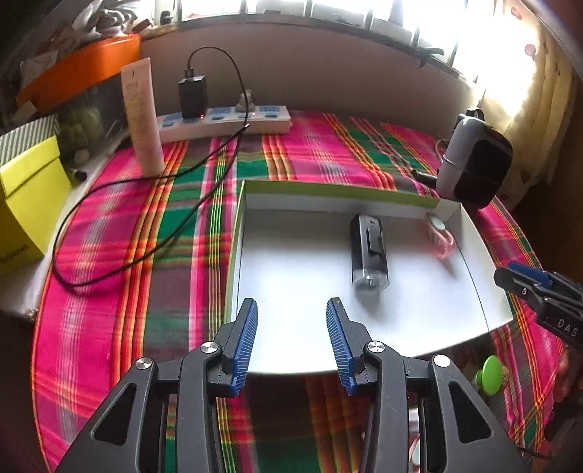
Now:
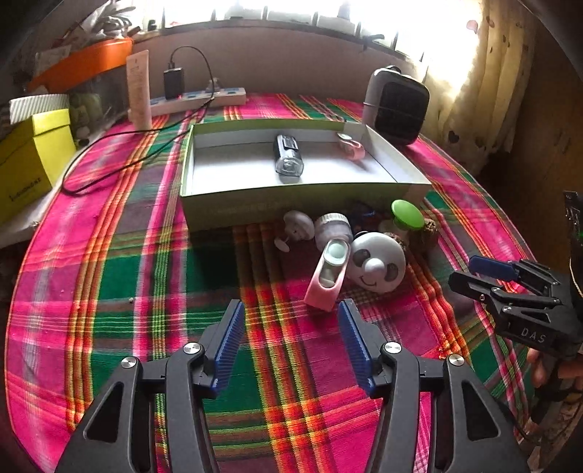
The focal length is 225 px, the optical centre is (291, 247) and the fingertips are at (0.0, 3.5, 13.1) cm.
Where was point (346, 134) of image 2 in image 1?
[438, 218]
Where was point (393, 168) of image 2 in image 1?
[479, 280]
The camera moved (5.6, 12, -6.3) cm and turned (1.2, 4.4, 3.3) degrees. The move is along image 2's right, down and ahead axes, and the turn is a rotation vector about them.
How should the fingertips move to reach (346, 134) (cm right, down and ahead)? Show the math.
In image 1: (438, 218)
Lens distortion: too large to triangulate
Depth ≈ 26.8 cm
Right of the camera ≈ 7.3 cm
Down from the camera ≈ -15.1 cm
Offset = (right, down, depth) − fingertips = (7.3, -15.1, 26.8) − (0.0, 3.5, 13.1) = (7.3, -18.6, 13.7) cm
Between the fingers? no
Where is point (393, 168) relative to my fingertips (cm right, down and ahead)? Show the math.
In image 1: (479, 280)
Lens distortion: too large to triangulate
Depth ≈ 25.4 cm
Right of the camera ≈ 13.0 cm
Down from the camera ≈ -10.0 cm
Offset = (right, down, depth) − fingertips = (13.0, -10.0, 25.4) − (0.0, 3.5, 13.1) = (13.0, -13.5, 12.3) cm
Between the fingers? no
